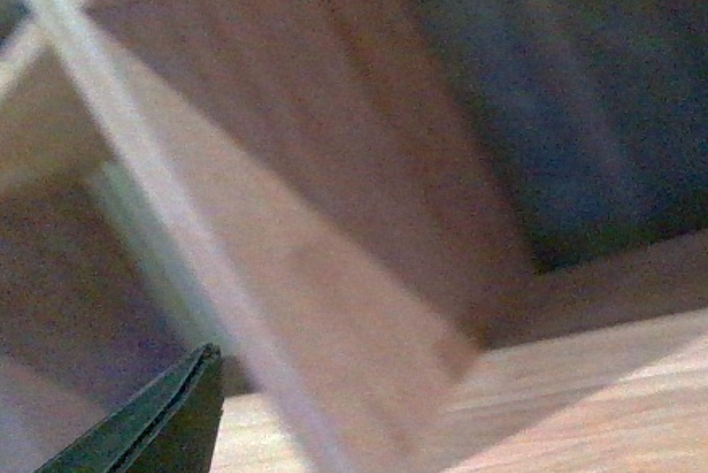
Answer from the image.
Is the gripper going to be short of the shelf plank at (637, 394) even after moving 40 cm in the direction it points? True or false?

false

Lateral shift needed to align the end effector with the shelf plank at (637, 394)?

right by 12.2 cm

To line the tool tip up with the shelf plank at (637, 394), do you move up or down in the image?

down

